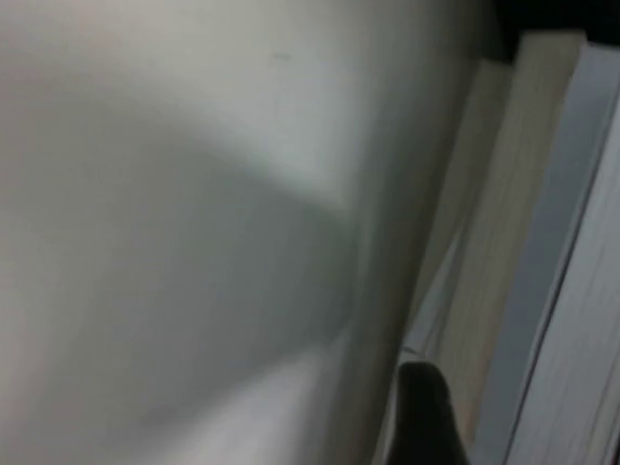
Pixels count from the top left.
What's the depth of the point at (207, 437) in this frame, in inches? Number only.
4.3

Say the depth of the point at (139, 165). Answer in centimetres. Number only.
8.3

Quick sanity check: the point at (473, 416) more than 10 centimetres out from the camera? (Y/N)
Y

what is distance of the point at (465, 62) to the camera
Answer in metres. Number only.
0.190

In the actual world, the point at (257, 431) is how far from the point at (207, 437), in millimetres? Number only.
17

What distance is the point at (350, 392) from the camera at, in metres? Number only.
0.162

